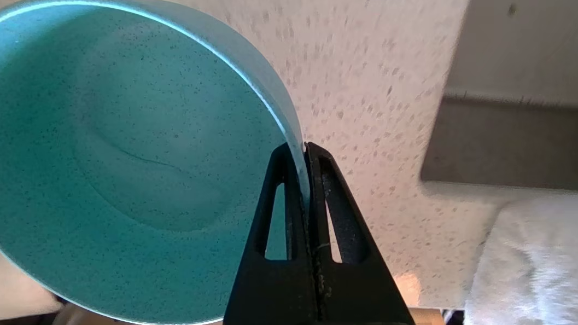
more distant of the surface at (x=245, y=213) / the surface at (x=10, y=224): The surface at (x=245, y=213).
camera range to the surface at (x=452, y=292): 286 millimetres.
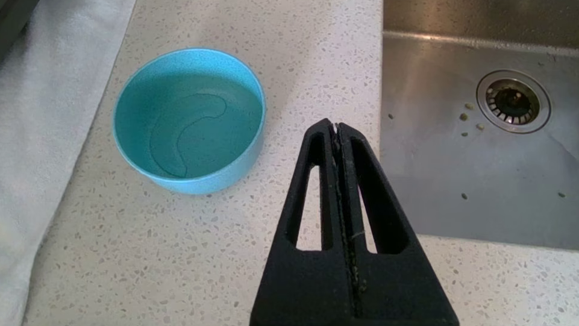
more distant of the surface at (x=367, y=97) / the surface at (x=549, y=175): The surface at (x=549, y=175).
camera range to the surface at (x=187, y=105): 336 millimetres.
